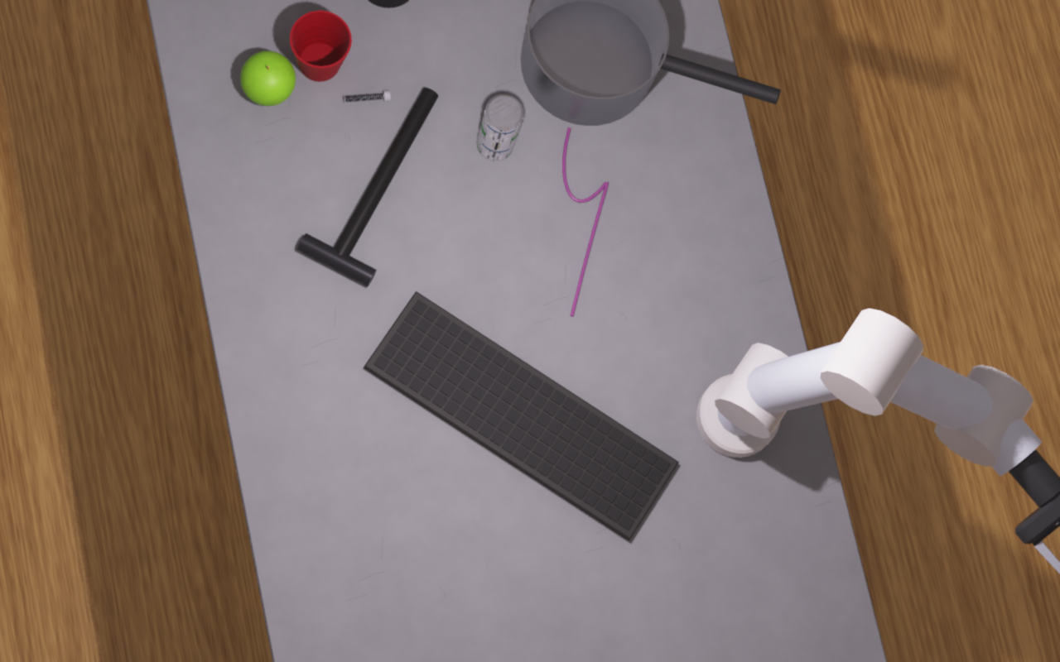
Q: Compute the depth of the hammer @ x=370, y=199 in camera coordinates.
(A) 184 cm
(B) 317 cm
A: (B)
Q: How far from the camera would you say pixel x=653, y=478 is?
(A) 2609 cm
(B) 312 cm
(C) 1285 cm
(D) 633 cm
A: (B)
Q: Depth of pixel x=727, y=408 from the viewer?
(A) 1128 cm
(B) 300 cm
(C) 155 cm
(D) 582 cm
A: (B)
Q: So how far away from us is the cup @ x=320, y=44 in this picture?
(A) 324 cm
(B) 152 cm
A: (A)
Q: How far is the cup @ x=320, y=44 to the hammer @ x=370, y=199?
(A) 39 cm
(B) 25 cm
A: (B)
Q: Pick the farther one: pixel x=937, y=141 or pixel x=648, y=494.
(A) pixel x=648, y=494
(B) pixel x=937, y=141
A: (B)
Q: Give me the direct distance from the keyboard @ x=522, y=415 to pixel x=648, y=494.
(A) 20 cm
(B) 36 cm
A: (A)
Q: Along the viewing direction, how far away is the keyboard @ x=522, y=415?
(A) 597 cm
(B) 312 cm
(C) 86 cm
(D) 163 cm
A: (B)
